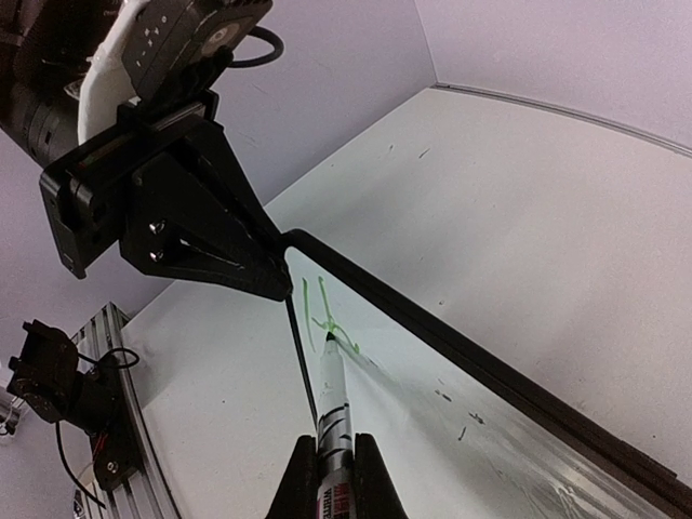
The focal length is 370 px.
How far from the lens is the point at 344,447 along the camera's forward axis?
8.9 centimetres

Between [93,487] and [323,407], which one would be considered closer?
[323,407]

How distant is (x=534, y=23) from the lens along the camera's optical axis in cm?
43.9

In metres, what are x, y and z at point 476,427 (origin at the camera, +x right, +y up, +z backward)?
(0.037, -0.044, -0.088)

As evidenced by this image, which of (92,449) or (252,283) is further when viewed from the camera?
(92,449)

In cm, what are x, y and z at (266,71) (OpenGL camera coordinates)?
(-10.7, 28.5, -50.6)

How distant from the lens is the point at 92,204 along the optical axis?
115 millimetres

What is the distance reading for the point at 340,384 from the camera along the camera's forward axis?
0.113 metres

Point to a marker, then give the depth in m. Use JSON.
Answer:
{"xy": [330, 390], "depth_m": 0.110}

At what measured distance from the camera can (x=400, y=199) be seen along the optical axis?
470 mm

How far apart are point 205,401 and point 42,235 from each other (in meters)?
0.335

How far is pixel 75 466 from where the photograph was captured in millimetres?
342

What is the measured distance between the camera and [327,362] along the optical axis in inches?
4.92

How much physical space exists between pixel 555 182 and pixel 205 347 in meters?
0.466

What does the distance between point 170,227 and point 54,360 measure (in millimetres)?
287

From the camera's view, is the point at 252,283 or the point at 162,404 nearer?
the point at 252,283

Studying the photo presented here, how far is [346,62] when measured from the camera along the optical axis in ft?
1.881

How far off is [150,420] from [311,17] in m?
0.612
